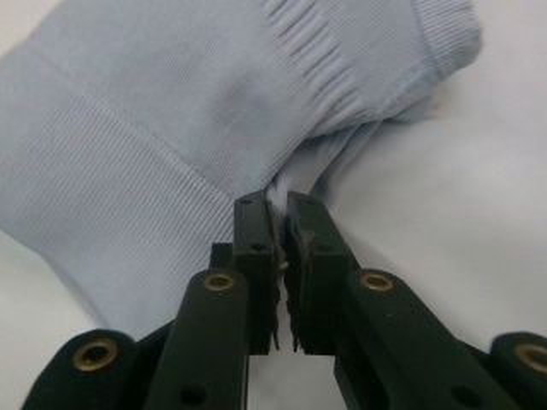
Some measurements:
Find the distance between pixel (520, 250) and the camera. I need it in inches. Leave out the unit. 4.9
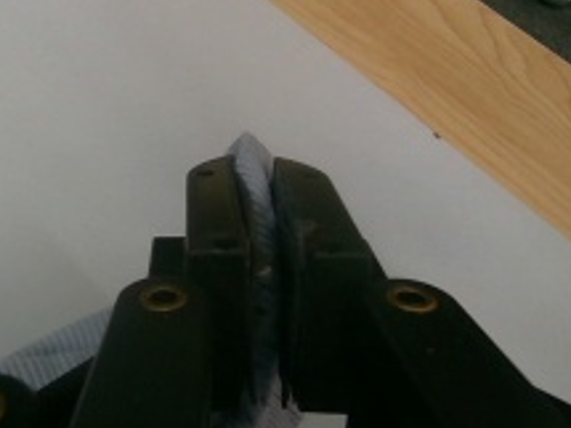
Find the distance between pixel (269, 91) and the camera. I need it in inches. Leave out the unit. 9.0
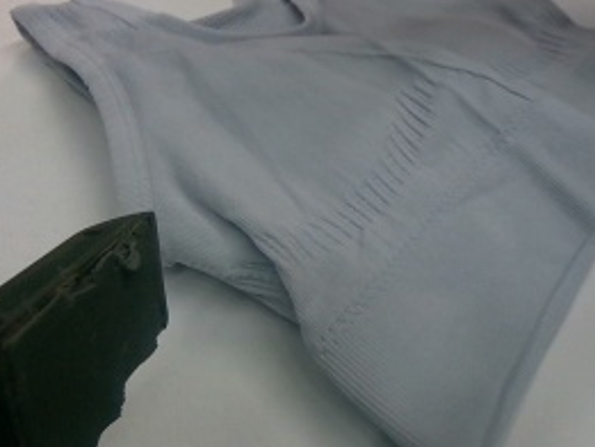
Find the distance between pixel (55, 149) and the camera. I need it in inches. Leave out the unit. 10.1
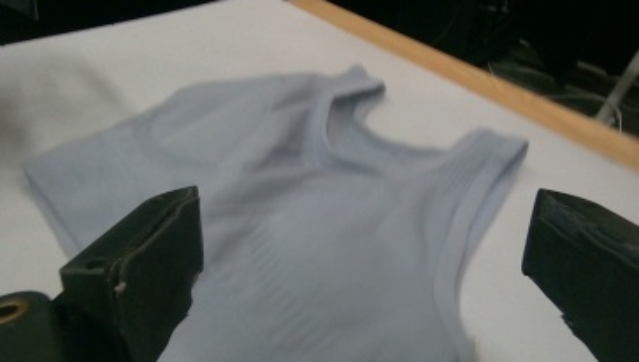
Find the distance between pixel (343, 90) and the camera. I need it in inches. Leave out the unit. 14.4
